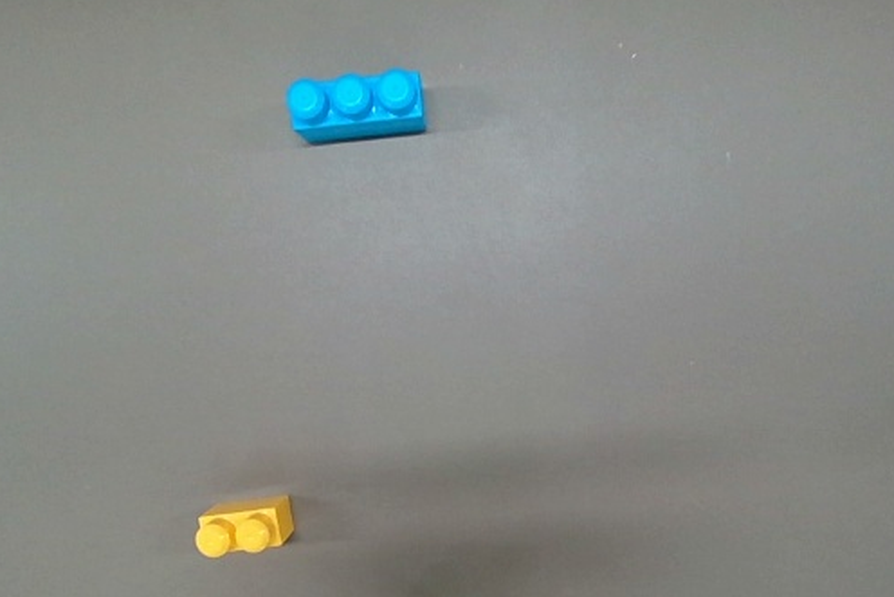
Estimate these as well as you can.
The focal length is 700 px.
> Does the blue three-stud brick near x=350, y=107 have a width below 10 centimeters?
Yes
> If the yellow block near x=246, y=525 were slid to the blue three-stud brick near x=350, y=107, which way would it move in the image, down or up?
Up
